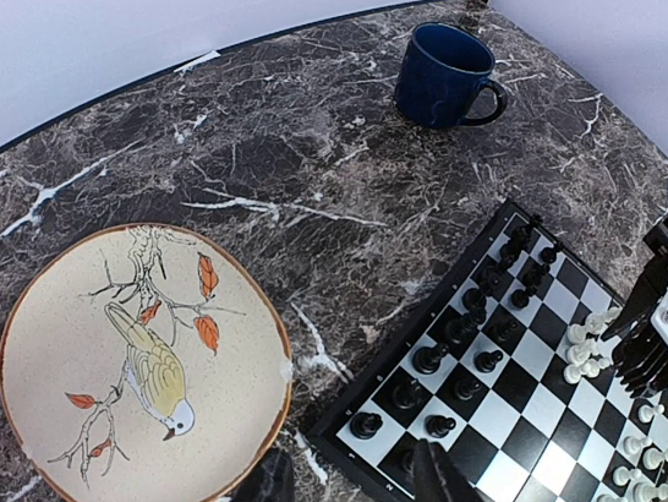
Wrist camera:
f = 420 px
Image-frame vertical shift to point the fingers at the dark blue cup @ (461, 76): up
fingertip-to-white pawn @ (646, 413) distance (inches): 13.0
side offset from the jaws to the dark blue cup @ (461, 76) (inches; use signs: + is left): -4.2
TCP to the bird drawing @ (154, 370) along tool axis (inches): 5.1
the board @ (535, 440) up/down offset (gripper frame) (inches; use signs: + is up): -5.9
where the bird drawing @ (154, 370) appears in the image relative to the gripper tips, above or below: above
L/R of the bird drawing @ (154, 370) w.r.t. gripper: left
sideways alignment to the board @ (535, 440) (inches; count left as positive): -5.3
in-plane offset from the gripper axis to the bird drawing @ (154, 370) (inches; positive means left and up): (5.0, -3.6)
